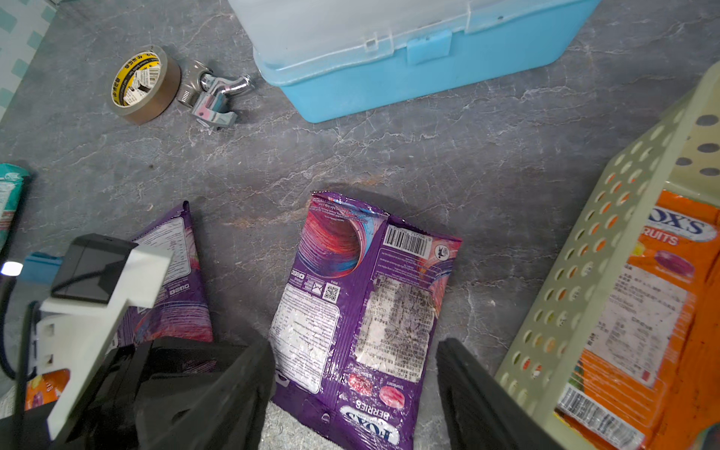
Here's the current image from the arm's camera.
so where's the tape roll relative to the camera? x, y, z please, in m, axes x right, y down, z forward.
(-0.276, -0.168, 0.334)
